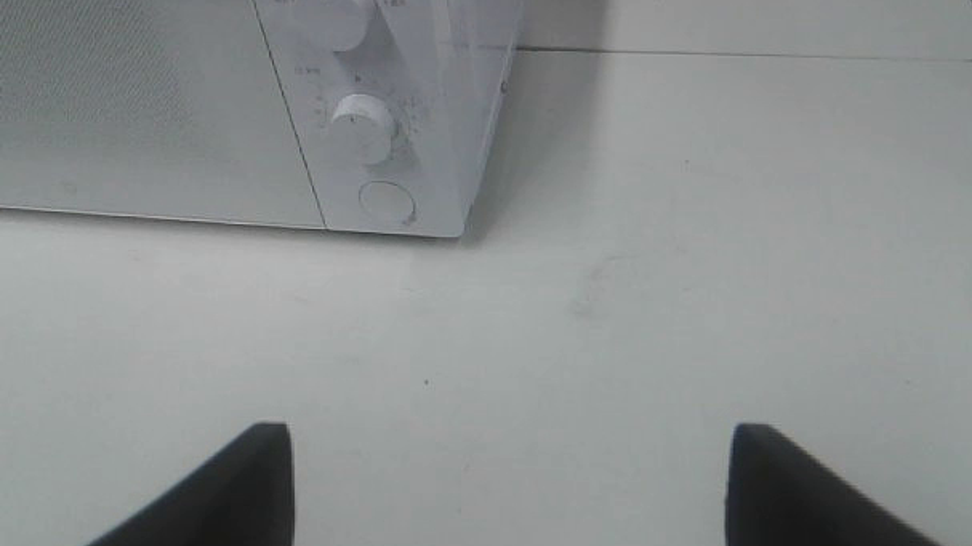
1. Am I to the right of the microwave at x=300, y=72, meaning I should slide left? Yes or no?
yes
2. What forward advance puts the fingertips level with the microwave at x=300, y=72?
I'd say 35cm.
